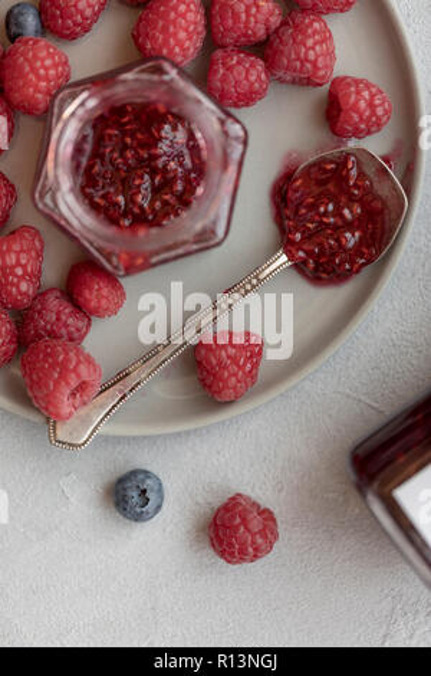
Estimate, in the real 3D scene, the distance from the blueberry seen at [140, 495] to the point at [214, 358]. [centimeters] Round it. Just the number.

5

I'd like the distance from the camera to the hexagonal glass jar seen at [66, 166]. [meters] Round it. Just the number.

0.32

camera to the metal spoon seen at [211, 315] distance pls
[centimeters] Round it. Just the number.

33

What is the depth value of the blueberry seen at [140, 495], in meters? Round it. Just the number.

0.34

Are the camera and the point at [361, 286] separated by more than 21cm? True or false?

True.

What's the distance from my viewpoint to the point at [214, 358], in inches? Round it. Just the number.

13

